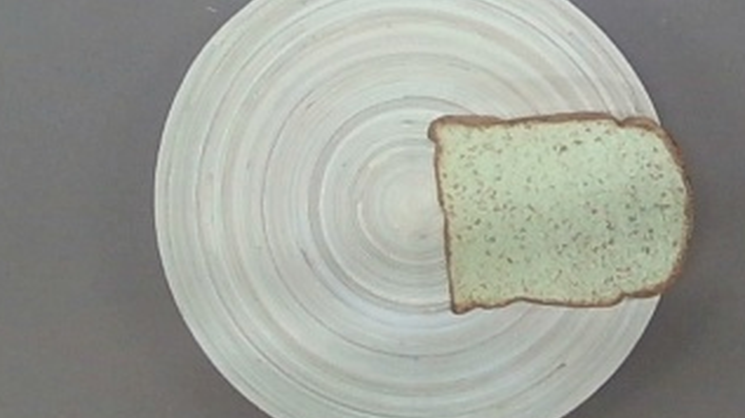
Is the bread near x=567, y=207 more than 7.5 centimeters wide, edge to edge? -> yes
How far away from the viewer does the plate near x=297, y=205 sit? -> 54.6 centimeters
